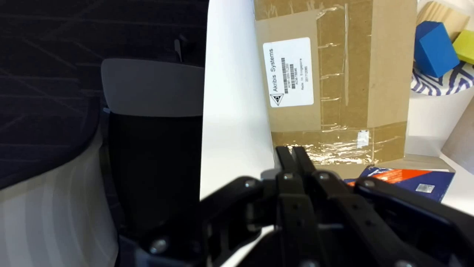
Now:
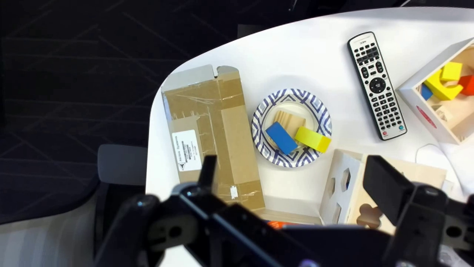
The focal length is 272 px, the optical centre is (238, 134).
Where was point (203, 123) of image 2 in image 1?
[330, 25]
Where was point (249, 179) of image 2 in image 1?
[392, 120]
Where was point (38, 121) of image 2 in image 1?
out of view
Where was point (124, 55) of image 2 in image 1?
out of view
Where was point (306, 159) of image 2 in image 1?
[463, 83]
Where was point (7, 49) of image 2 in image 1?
out of view
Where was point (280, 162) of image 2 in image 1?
[425, 89]
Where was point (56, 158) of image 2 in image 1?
[17, 72]
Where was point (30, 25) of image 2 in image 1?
out of view
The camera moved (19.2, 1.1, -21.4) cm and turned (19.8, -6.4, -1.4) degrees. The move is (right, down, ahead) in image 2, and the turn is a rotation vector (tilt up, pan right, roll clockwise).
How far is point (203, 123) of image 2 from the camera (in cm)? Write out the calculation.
Match in image 1: (330, 25)
Lens distortion: small
Corrected for the turn = (330, 25) rotated by (-19.8, 6.4, 1.4) degrees = (359, 125)
Shift in x = 359 - 203 = 156 px
Pixels from centre = 359 - 238 = 121 px
Depth = (focal length · move right - pixels from centre · move ahead) / shift = (272 · 19.2 - 121 · (-21.4)) / 156 = (5222.4 - (-2589.4)) / 156 = 7811.8 / 156 = 50.1 cm
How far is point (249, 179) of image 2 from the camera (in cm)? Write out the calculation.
Match in image 1: (392, 120)
Lens distortion: small
Corrected for the turn = (392, 120) rotated by (-19.8, 6.4, 1.4) degrees = (443, 224)
Shift in x = 443 - 249 = 194 px
Pixels from centre = 443 - 238 = 205 px
Depth = (focal length · move right - pixels from centre · move ahead) / shift = (272 · 19.2 - 205 · (-21.4)) / 194 = (5222.4 - (-4387)) / 194 = 9609.4 / 194 = 49.5 cm
